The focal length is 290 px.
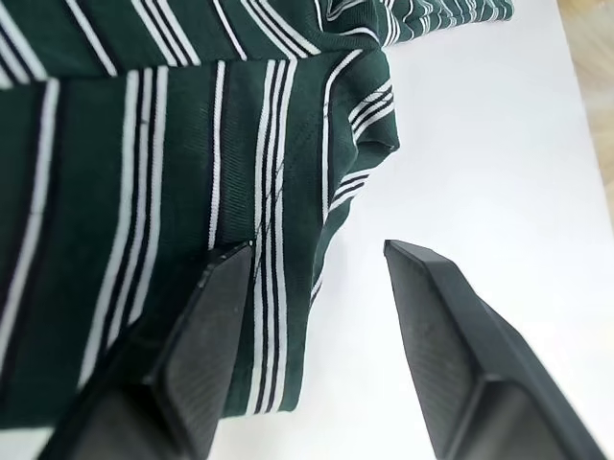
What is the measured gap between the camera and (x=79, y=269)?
0.075 m

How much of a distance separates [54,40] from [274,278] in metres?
0.088

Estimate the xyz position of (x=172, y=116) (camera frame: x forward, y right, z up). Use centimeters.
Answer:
(8.6, -4.0, 3.8)

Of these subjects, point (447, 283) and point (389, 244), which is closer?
point (447, 283)

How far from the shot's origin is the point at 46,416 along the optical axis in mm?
78

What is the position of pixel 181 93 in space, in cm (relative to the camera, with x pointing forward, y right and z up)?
(8.7, -3.7, 4.5)

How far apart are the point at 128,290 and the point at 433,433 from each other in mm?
85

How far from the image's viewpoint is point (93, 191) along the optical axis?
0.076 metres

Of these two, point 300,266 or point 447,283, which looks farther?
point 300,266

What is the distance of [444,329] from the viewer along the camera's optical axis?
0.060m

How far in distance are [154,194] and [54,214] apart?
2.3cm

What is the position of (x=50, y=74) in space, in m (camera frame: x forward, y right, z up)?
(0.072, -0.065, 0.043)

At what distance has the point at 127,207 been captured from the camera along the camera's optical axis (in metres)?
0.079

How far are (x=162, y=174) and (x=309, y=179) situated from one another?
0.048 m

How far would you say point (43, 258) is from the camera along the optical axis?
0.071 metres

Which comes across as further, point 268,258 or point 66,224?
point 268,258

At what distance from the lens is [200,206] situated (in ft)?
0.296

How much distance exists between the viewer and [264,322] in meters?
0.101

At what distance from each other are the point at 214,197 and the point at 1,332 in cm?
6.1

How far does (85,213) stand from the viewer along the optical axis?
0.075 m

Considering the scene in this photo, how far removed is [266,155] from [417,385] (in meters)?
0.083
